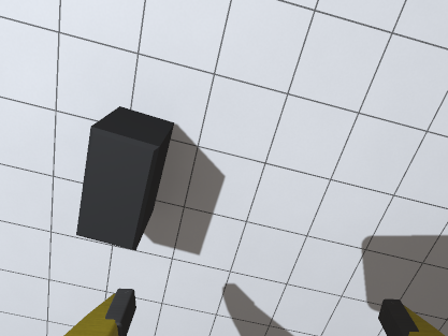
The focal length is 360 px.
To get my fingers lined up with the block, which way and how far do I move sideways, in cm? A rough figure will do.

4cm to the left, approximately.

is it lined up with the spot at pixel (334, 271) within 2cm or not

no

Should the TCP slide left or right to align with the spot at pixel (148, 70)?

For the spot at pixel (148, 70), it's left.

